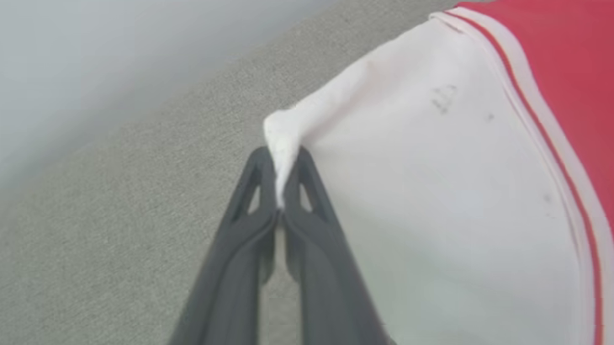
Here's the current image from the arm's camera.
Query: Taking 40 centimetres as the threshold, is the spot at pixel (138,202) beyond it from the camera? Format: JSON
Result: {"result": false}
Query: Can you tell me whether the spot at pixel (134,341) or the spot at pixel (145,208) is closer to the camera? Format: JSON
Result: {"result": "spot at pixel (134,341)"}
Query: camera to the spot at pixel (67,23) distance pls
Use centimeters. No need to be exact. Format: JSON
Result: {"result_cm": 39}
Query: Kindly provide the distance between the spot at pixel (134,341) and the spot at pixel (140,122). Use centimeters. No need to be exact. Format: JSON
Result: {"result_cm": 17}
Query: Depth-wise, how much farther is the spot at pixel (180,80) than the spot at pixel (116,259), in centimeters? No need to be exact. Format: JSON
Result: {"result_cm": 22}
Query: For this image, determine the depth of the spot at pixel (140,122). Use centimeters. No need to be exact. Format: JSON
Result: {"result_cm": 35}
